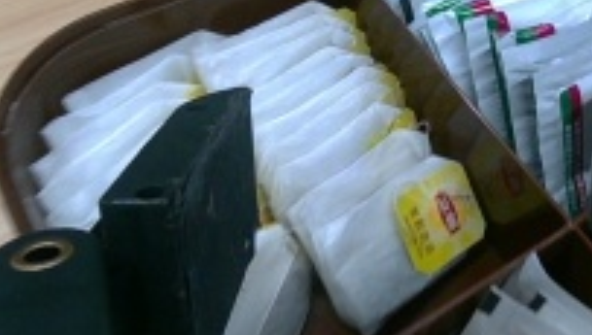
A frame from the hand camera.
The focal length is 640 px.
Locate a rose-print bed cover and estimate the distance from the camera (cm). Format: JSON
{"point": null, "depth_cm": null}
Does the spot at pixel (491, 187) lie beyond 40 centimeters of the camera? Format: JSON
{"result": false}
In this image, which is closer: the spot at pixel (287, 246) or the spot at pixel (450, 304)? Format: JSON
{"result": "spot at pixel (450, 304)"}
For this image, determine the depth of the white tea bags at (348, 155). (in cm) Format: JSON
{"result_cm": 19.8}
